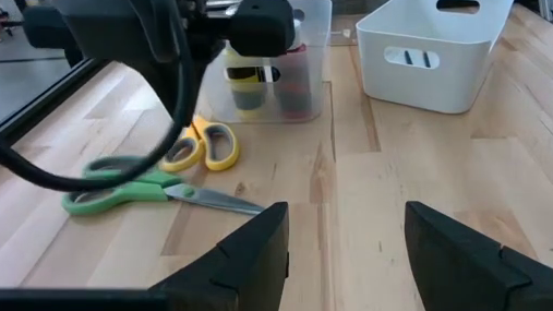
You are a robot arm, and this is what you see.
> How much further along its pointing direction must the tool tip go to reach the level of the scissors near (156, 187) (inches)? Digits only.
7.1
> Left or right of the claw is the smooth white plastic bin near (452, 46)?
right
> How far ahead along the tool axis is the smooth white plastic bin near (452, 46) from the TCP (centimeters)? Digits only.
24.2
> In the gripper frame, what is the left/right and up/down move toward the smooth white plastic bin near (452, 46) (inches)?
4.5 to the right; 1.5 up
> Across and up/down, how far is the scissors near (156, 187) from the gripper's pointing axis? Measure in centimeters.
14.9 to the left; 7.7 down
